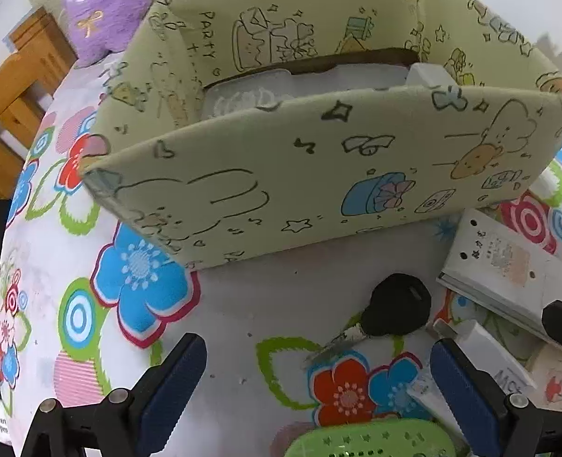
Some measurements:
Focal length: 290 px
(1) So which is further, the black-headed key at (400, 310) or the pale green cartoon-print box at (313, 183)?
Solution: Seen from the camera, of the black-headed key at (400, 310) and the pale green cartoon-print box at (313, 183) the further one is the black-headed key.
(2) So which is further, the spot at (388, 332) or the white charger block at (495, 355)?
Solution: Seen from the camera, of the spot at (388, 332) and the white charger block at (495, 355) the further one is the spot at (388, 332).
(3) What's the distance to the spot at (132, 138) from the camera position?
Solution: The camera sees the spot at (132, 138) at a depth of 9.1 centimeters.
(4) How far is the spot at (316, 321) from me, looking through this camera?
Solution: The depth of the spot at (316, 321) is 13.7 centimeters.
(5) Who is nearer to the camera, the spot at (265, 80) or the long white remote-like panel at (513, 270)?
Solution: From the camera's viewpoint, the closer of the spot at (265, 80) and the long white remote-like panel at (513, 270) is the long white remote-like panel at (513, 270).
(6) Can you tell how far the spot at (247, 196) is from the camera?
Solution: The distance from the camera to the spot at (247, 196) is 9.1 centimeters.
